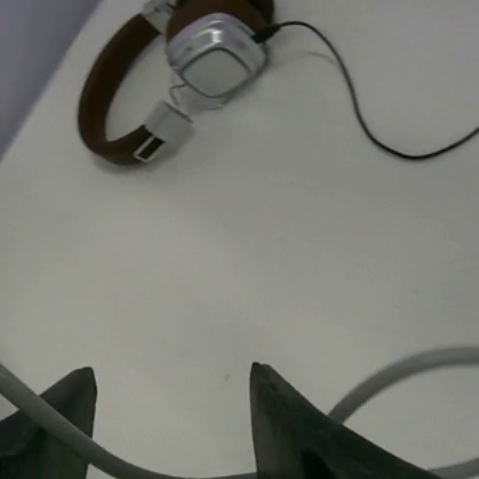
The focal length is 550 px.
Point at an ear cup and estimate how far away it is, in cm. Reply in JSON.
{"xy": [231, 3], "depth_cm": 39.8}
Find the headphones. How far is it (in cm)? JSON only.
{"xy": [208, 24], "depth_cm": 39.7}
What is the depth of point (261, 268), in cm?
38.7
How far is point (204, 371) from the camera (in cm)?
38.8
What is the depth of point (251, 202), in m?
0.41
